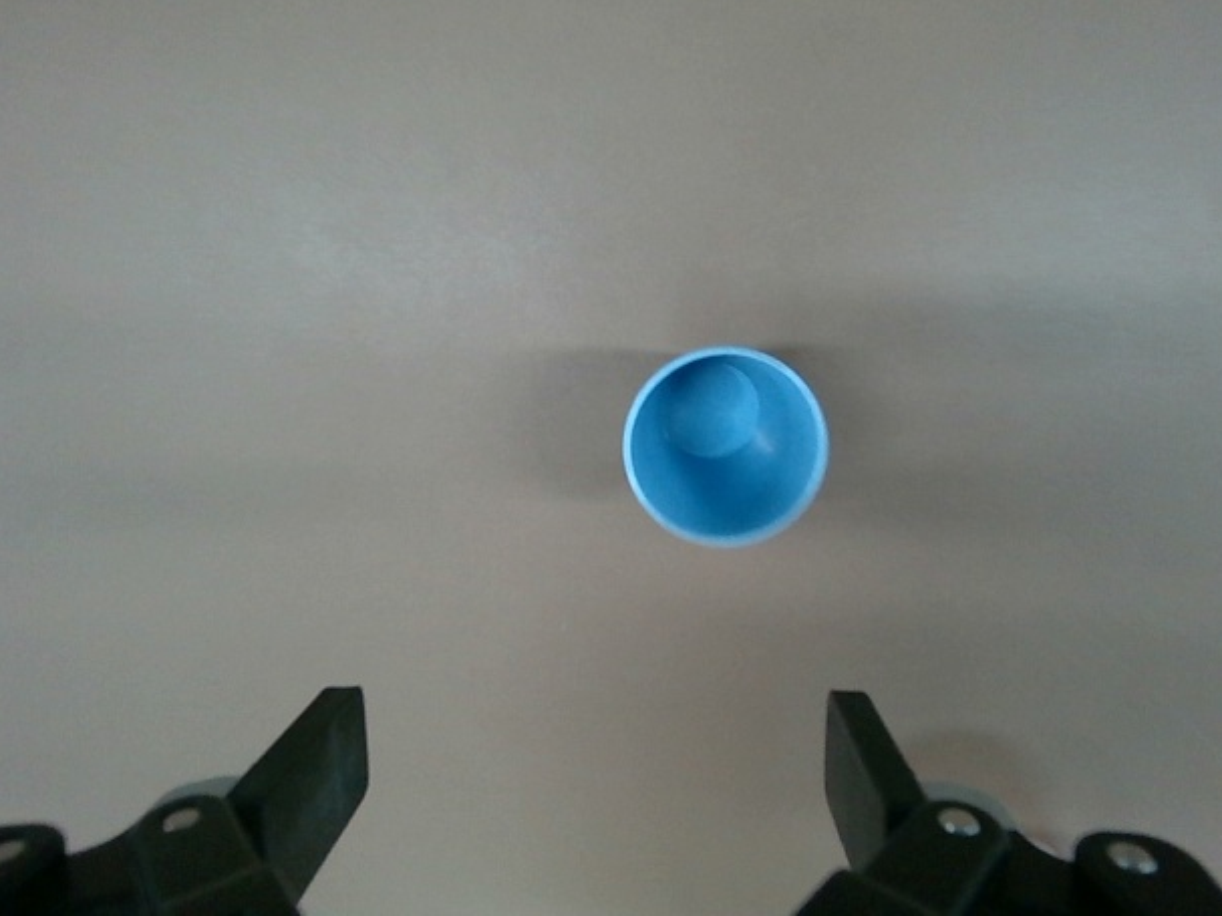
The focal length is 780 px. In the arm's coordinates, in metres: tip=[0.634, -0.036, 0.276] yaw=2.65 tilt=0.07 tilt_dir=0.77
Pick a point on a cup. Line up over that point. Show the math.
Cup: pixel (725, 431)
Where the gripper would land: (635, 482)
Error right in the image ≈ 0.049 m
Error up in the image ≈ 0.027 m
Image right, in the arm's axes = (cos(yaw), sin(yaw)) = (cos(2.65), sin(2.65)) = (-0.882, 0.472)
Image up, in the arm's axes = (-sin(yaw), cos(yaw)) = (-0.472, -0.882)
Move = error right × image right + error up × image up = 0.049 × (-0.882, 0.472) + 0.027 × (-0.472, -0.882) = (-0.056, -0.001) m
Target = tip + move = (0.634, -0.036) + (-0.056, -0.001) = (0.578, -0.037) m
Distance to move = √((-0.056)² + (-0.001)²) = 0.056 m
Lined up before the move (within 0.02 m)? 0.056 ≥ 0.02, so no
